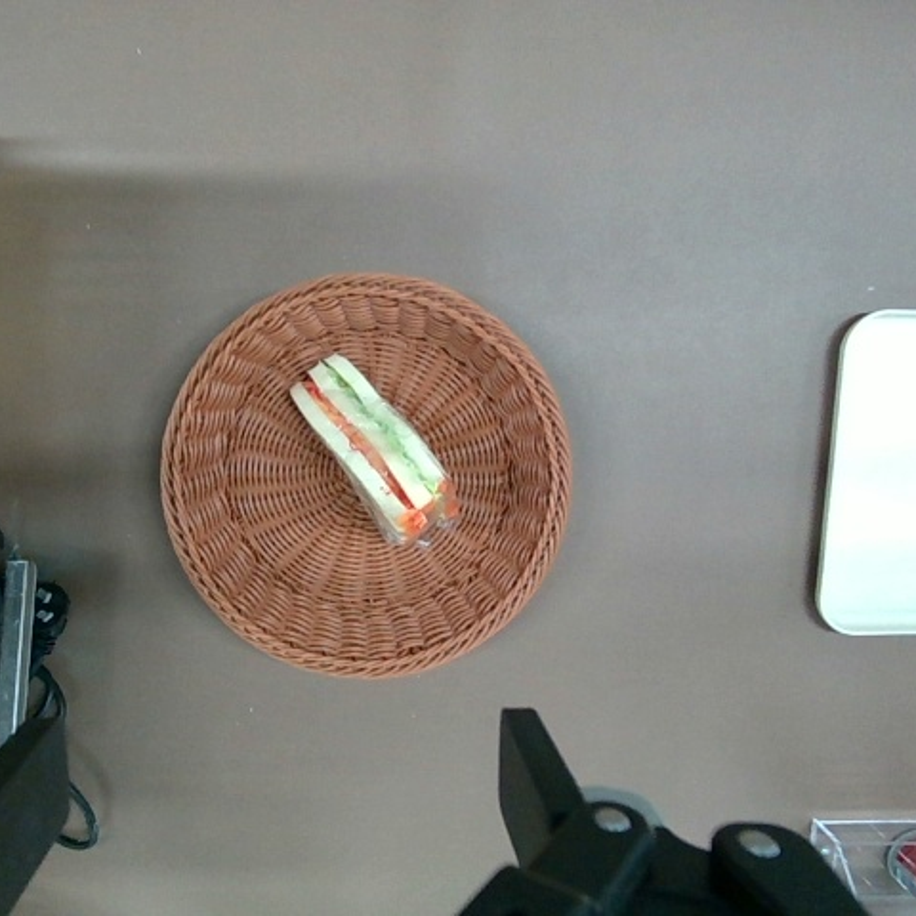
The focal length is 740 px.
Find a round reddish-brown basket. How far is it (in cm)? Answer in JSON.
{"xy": [237, 544], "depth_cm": 56.8}
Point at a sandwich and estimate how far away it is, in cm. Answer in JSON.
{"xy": [374, 453], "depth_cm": 47.6}
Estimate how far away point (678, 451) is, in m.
0.591
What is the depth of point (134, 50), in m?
0.532
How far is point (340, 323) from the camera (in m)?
0.541
